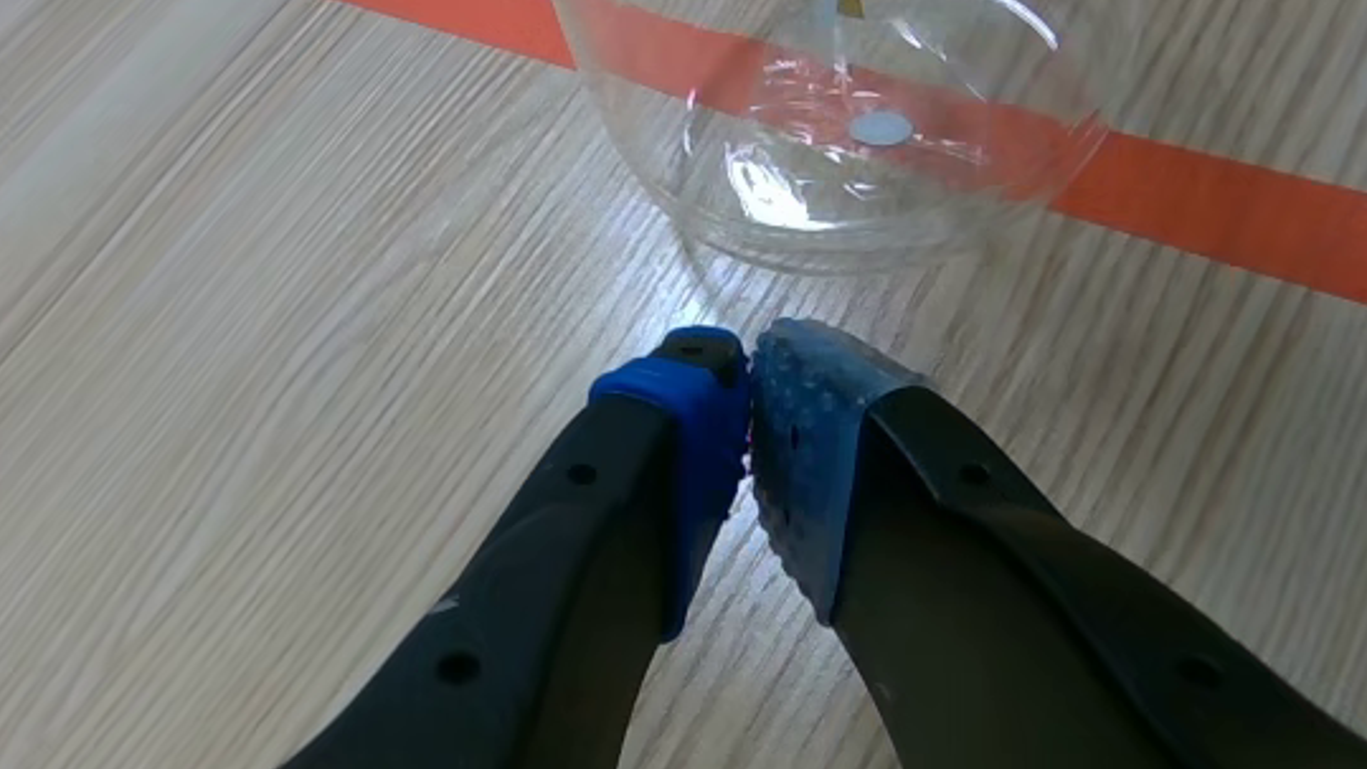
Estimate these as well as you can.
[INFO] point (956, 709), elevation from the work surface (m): 0.06
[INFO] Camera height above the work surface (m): 0.15
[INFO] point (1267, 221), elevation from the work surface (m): 0.00
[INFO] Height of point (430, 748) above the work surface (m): 0.09
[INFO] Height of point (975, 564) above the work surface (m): 0.07
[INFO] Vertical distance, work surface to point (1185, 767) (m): 0.08
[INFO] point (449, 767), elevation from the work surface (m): 0.09
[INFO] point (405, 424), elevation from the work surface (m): 0.00
